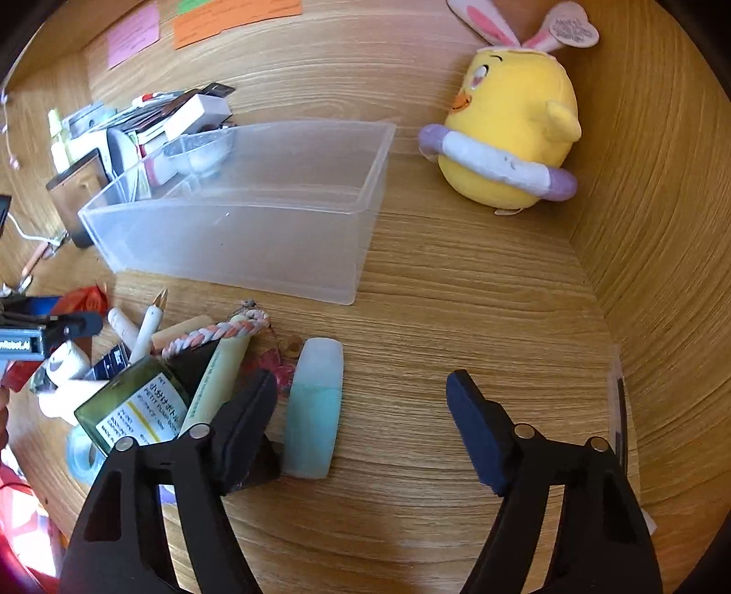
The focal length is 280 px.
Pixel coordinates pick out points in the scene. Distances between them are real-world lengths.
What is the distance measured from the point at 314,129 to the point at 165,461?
269mm

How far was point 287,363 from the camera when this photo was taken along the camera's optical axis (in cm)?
15.0

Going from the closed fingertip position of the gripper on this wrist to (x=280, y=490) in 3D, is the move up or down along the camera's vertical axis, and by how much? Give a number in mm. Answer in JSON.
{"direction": "down", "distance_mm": 50}

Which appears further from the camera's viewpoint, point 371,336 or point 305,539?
point 371,336

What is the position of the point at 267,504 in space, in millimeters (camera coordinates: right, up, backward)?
(-43, -93, -101)

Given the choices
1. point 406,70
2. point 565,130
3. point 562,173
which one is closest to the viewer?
point 565,130

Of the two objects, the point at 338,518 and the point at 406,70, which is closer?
the point at 338,518

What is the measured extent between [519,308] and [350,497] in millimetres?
158

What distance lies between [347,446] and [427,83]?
14.87 inches

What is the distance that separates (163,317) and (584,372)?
0.29 meters

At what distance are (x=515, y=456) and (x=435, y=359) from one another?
9.1 cm

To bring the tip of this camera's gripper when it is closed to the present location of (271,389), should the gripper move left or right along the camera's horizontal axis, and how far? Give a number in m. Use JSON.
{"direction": "left", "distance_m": 0.034}

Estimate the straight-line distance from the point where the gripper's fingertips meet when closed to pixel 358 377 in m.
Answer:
0.02

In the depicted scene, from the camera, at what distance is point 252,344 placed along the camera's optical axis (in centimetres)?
15.8

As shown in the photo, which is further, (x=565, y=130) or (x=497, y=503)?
(x=565, y=130)

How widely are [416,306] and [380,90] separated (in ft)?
0.95

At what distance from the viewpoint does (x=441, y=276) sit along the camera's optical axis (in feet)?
0.64

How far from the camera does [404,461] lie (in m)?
0.12

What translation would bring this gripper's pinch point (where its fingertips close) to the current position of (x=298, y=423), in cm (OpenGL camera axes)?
(-2.9, -1.8, 1.2)

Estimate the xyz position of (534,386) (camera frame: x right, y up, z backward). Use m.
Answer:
(0.102, -0.049, -0.138)

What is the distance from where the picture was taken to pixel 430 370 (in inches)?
5.81

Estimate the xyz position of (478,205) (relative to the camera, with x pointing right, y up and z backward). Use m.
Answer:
(0.121, 0.100, -0.262)

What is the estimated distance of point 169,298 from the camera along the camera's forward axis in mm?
182

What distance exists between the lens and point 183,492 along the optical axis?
1.82 inches

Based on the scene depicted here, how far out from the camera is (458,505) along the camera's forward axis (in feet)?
0.33

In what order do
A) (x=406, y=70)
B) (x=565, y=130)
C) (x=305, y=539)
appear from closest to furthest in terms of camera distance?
(x=305, y=539)
(x=565, y=130)
(x=406, y=70)

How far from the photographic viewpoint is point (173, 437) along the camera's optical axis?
3.48 inches
